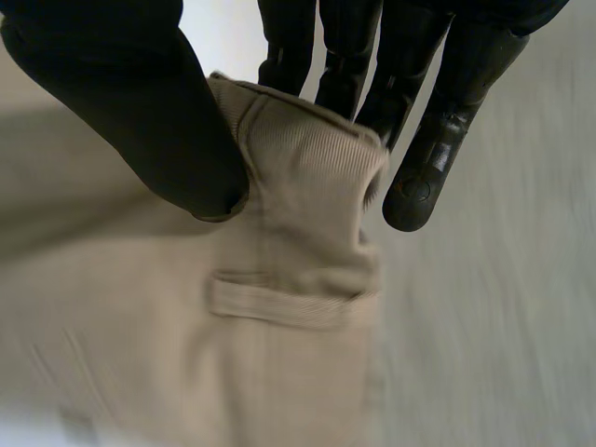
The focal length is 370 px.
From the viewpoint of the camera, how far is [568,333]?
1.548 feet

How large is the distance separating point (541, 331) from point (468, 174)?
0.768ft

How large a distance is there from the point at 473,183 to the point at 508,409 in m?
0.31

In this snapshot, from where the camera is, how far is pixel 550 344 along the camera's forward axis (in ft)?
1.57

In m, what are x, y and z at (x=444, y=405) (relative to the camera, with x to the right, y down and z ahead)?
(0.214, 0.264, 0.520)

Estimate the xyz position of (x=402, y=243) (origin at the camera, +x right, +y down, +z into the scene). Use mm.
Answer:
(166, 36, 565)

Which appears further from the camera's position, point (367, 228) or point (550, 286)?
point (367, 228)

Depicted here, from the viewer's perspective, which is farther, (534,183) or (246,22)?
(246,22)

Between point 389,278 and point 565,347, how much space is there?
0.782ft

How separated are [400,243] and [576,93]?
31.2 centimetres

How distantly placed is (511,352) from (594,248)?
0.17 metres

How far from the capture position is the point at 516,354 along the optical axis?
0.49m

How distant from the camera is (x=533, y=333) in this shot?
487mm

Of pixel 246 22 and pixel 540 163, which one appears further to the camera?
pixel 246 22

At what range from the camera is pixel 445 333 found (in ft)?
1.74

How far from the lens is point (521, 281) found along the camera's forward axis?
0.50m

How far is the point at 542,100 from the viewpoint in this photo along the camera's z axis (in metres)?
0.51

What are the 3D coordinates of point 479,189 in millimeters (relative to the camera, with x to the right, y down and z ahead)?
(268, -45, 531)

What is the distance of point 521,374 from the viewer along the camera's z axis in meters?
0.49

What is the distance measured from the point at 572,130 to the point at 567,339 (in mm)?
278

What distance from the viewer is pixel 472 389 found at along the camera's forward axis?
50.8 centimetres
